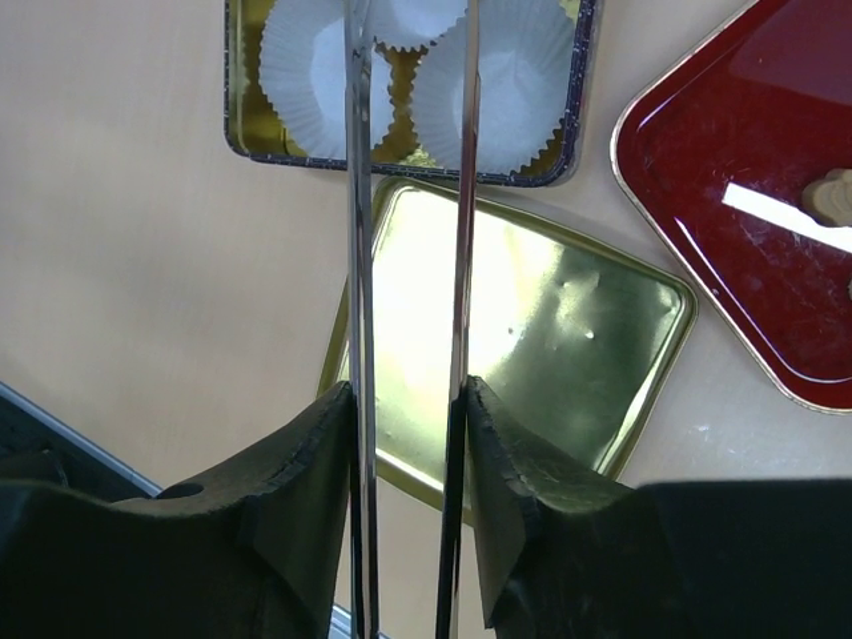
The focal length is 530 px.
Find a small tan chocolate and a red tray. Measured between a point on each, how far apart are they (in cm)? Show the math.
Small tan chocolate: at (827, 199), depth ≈ 21.0 cm
Red tray: at (720, 147), depth ≈ 23.0 cm
Gap across the image ≈ 4.2 cm
Depth gap = 23.0 - 21.0 = 2.0 cm
Distance = √(gap across the image² + depth gap²) = √(4.2² + 2.0²) = 4.7 cm
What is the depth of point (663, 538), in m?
0.032
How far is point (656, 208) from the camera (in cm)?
23.7
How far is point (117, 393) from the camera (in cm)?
41.4
